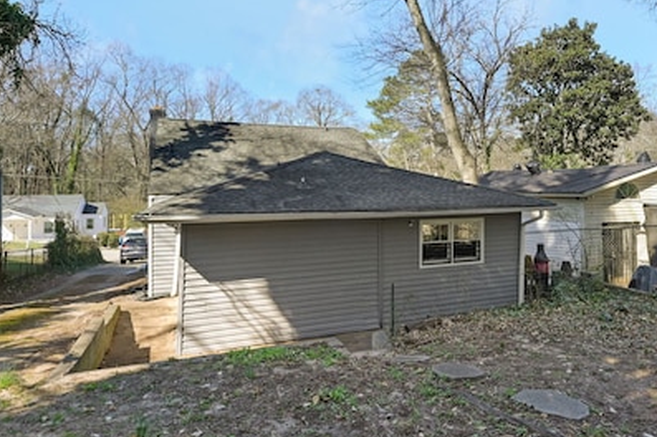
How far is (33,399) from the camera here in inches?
216

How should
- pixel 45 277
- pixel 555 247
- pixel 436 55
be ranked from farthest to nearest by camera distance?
pixel 45 277
pixel 555 247
pixel 436 55

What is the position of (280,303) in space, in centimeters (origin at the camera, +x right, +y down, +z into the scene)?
(-79, 143, 867)

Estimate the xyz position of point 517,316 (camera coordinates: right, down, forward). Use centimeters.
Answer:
(351, 180, 902)

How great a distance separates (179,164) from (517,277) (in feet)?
31.6

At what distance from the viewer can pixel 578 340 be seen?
724 cm

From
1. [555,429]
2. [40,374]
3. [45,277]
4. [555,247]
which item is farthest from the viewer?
[45,277]

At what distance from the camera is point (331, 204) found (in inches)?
335

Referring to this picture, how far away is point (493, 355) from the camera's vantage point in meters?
6.64

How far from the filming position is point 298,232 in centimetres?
861

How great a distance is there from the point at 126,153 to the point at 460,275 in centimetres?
3806

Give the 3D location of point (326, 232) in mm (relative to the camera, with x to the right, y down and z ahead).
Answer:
(0, 223, 8793)

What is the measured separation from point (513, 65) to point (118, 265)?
21758 millimetres

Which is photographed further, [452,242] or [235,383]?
[452,242]

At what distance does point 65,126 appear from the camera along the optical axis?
38.5 metres

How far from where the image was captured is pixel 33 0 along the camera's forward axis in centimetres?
1043

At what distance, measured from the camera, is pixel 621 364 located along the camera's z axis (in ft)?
19.5

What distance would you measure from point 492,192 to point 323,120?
107ft

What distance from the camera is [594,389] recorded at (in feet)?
16.8

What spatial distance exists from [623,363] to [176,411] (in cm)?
519

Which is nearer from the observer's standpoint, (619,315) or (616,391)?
(616,391)

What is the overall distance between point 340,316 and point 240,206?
2.76 metres

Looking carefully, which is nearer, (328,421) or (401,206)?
(328,421)
